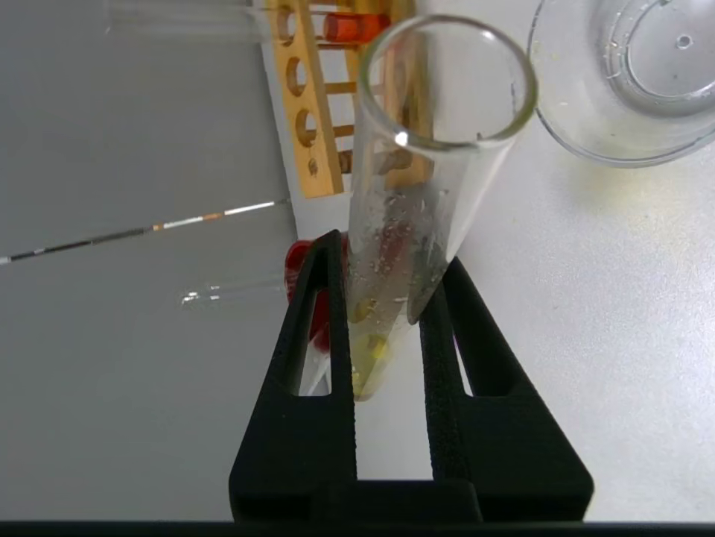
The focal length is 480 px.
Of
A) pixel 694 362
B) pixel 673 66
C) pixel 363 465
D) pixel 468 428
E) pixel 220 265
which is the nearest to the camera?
pixel 468 428

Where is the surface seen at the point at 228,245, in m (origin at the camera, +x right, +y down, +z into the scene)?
(-0.131, -0.024, 0.482)

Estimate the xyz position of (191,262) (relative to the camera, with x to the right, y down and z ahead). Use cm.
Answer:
(-16.3, -0.5, 46.2)

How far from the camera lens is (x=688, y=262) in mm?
223

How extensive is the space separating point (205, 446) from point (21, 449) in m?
0.161

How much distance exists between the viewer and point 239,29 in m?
0.469

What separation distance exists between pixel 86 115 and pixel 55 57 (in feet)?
0.165

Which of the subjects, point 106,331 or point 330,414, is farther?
point 106,331

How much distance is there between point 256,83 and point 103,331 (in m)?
0.282

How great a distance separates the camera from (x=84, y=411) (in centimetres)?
41.8

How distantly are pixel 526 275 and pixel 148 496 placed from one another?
405 millimetres

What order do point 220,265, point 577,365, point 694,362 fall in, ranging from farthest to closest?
point 220,265 → point 577,365 → point 694,362

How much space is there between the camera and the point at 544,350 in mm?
300

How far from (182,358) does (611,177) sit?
394 mm

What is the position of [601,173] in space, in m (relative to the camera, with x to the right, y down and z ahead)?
(0.122, -0.047, 0.244)

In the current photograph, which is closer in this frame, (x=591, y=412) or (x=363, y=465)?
(x=591, y=412)

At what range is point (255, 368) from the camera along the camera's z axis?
509 millimetres

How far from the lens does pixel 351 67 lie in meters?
0.348

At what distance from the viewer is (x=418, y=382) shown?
414 millimetres

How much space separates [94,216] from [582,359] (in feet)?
1.297

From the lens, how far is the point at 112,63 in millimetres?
409

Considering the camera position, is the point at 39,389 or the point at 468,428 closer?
the point at 468,428
